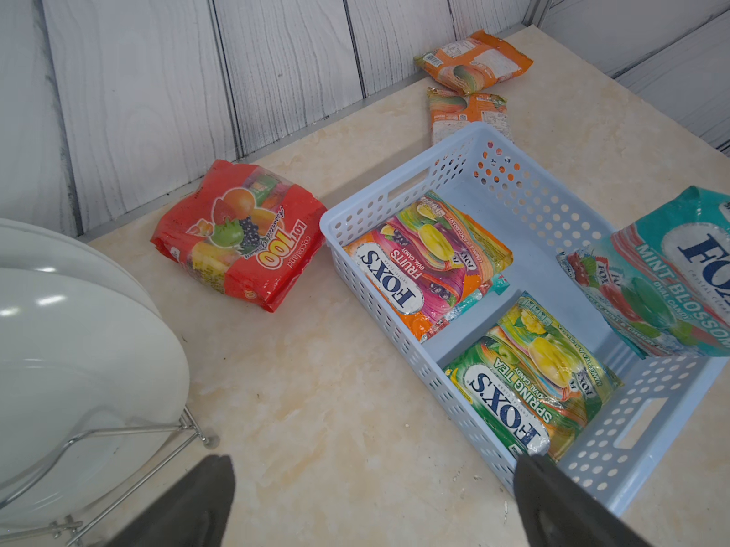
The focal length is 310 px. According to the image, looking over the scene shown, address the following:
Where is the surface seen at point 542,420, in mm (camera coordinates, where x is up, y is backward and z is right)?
(-132, -286, 168)

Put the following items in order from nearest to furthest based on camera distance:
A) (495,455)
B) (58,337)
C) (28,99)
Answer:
(58,337), (495,455), (28,99)

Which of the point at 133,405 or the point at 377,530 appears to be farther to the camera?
the point at 377,530

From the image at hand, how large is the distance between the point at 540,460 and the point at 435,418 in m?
0.243

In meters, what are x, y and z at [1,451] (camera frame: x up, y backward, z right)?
(-0.095, -0.169, -0.208)

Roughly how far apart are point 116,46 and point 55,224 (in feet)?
0.679

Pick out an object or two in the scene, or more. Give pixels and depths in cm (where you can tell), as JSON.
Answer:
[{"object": "wire rack", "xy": [124, 434]}, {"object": "teal mint bag", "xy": [713, 283], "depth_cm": 20.3}]

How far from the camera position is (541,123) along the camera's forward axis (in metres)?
0.522

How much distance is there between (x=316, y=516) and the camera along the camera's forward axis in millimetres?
265

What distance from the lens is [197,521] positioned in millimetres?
72

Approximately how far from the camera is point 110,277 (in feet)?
0.680

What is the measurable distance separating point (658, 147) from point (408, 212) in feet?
1.555

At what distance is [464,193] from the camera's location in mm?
433

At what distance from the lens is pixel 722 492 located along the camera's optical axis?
29.3 centimetres

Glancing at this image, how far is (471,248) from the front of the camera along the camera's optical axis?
342 millimetres

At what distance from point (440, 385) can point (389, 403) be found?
7.1 cm

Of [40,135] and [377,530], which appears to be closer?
[377,530]

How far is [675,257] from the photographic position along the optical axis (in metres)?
0.214
